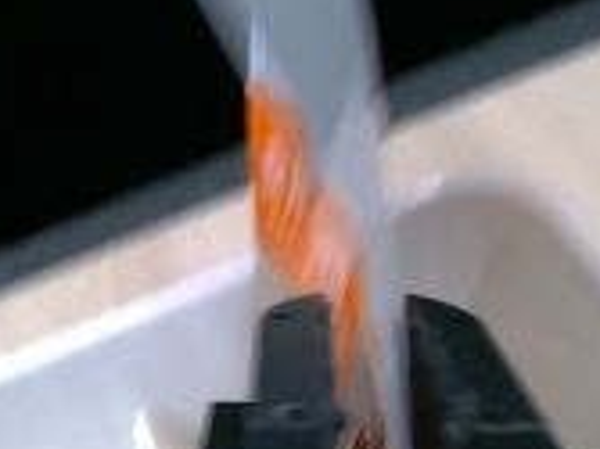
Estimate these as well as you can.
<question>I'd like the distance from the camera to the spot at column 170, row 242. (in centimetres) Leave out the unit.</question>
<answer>35</answer>
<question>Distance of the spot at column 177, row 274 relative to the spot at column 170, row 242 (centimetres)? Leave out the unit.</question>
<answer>2</answer>
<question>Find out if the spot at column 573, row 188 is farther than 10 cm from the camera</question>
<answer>Yes</answer>
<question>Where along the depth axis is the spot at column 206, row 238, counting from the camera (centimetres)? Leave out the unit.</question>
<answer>35</answer>
